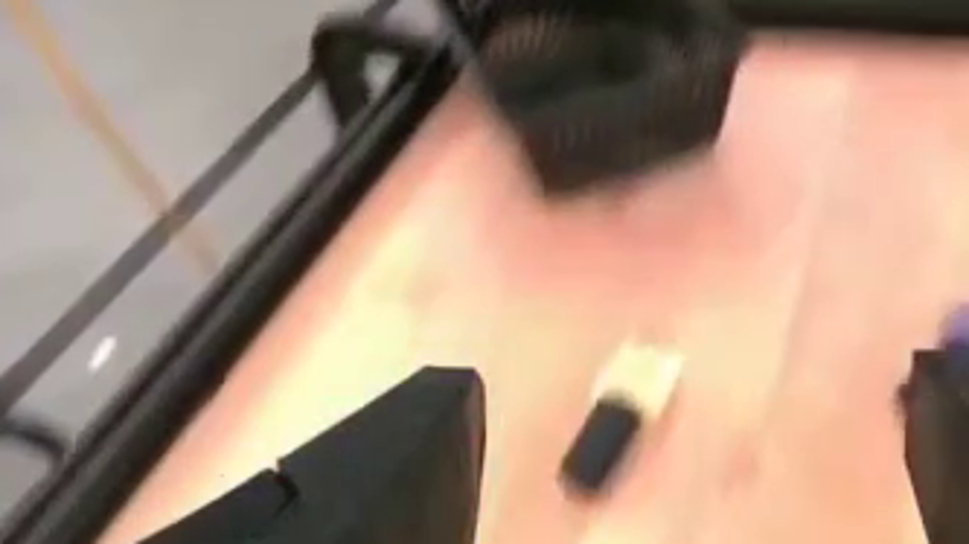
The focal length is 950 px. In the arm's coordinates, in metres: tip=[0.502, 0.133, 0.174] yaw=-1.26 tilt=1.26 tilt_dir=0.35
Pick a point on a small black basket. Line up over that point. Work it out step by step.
Small black basket: at (600, 50)
Where the gripper would land: below the image
Gap right in the image ~ -0.033 m
Gap up in the image ~ 0.372 m
Image right, in the arm's axes = (cos(yaw), sin(yaw)) = (cos(-1.26), sin(-1.26)) = (0.306, -0.952)
Image up, in the arm's axes = (-sin(yaw), cos(yaw)) = (0.952, 0.306)
Move = gap right * image right + gap up * image up = -0.033 * (0.306, -0.952) + 0.372 * (0.952, 0.306) = (0.344, 0.145) m
New position = tip + move = (0.502, 0.133) + (0.344, 0.145) = (0.846, 0.278) m
Length of the move = sqrt(0.344**2 + 0.145**2) = 0.373 m
Lined up to begin with (within 0.02 m)? 0.373 >= 0.02, so no
